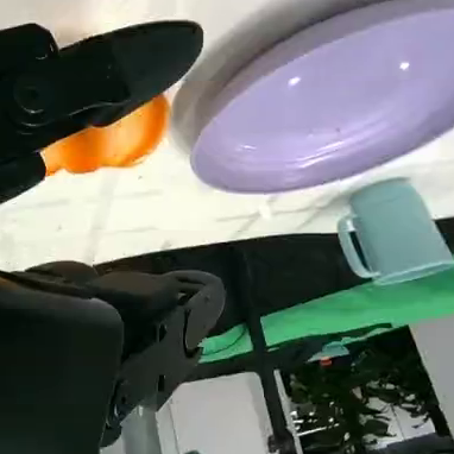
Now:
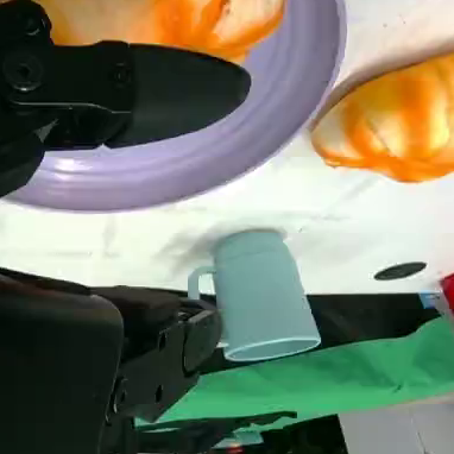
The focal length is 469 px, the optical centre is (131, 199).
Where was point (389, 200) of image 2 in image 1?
out of view
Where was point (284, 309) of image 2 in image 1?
[419, 241]
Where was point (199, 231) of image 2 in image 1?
[341, 187]
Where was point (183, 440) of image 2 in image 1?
[281, 358]
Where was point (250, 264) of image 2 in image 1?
[386, 209]
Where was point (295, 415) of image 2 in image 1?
[390, 325]
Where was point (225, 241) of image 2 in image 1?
[361, 193]
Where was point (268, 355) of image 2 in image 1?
[403, 279]
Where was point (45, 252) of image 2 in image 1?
[215, 219]
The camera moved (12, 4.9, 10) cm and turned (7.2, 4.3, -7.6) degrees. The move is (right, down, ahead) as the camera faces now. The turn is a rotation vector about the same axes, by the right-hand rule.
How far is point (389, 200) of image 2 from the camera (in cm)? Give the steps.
Same point in image 1: out of view, so can't triangulate
Depth by eye ≈ 37.3 cm
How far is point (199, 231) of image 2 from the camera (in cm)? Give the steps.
Same point in image 1: (341, 187)
Lens distortion: small
With the camera's turn undone = (341, 187) rotated by (-7.2, -4.3, 7.6) degrees = (298, 270)
Shift in x = 298 - 199 = 99 px
Pixels from centre = 298 - 131 = 167 px
Depth = (focal length · move right - pixels from centre · move ahead) / shift = (469 · 12 - 167 · 10) / 99 = (5628 - 1670) / 99 = 3958 / 99 = 40.0 cm
